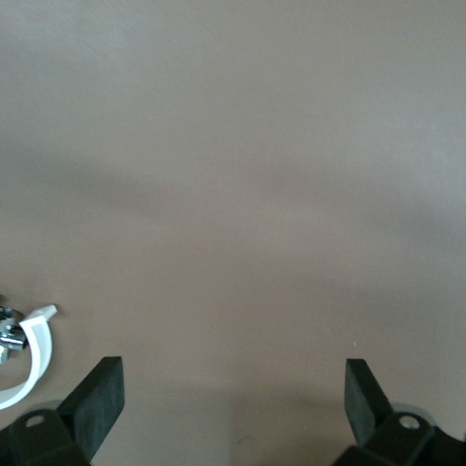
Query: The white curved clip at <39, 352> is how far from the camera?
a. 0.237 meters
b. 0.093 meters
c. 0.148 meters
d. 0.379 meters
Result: d.
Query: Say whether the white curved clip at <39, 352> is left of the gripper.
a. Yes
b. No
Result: a.
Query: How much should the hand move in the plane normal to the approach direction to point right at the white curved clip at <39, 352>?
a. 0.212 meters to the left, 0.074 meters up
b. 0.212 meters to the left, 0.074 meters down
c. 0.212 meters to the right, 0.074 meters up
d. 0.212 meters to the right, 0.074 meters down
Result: b.
